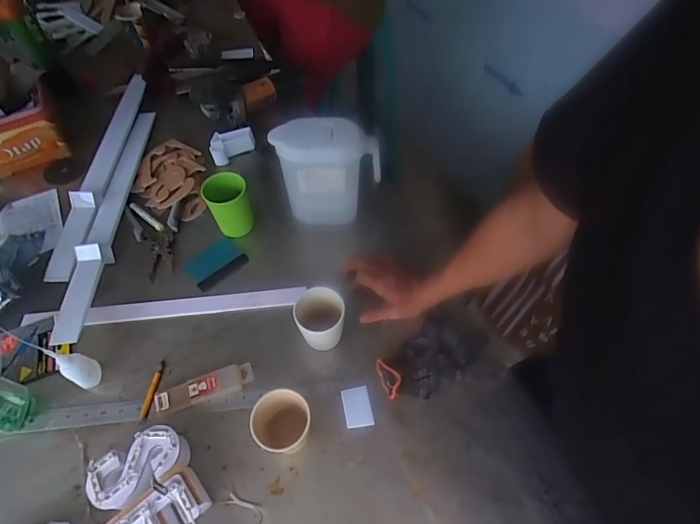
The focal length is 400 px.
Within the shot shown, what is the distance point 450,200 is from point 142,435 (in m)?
1.746

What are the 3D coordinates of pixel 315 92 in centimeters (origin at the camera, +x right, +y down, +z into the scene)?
(-10.6, -52.5, 122.4)

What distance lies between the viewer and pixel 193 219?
0.792 meters

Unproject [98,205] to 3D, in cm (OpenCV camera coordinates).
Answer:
(-50.0, -11.3, 78.7)

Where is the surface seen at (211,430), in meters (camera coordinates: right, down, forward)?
(-0.198, 0.242, 0.565)

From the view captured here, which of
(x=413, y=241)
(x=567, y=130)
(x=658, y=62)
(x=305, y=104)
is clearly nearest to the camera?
(x=658, y=62)

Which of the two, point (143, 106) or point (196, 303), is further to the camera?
point (143, 106)

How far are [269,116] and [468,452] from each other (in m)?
0.882

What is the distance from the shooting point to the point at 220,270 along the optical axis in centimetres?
71.7

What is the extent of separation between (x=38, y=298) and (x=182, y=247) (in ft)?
0.790

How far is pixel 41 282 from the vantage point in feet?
2.273

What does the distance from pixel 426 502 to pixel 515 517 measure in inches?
4.39

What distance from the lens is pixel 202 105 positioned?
2.899 ft

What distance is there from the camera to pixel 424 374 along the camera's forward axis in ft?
1.960

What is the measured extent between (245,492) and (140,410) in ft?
0.672

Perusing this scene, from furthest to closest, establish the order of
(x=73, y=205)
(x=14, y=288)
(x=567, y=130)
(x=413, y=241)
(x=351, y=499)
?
(x=413, y=241) → (x=73, y=205) → (x=14, y=288) → (x=351, y=499) → (x=567, y=130)

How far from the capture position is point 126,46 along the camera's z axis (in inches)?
46.43

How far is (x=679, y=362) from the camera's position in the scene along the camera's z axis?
24.9 centimetres

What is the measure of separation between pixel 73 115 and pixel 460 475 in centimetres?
127.1

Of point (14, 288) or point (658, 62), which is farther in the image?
point (14, 288)

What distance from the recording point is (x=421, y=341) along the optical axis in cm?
62.6

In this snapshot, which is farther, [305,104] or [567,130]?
[305,104]

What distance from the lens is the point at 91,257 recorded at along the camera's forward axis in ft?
2.303
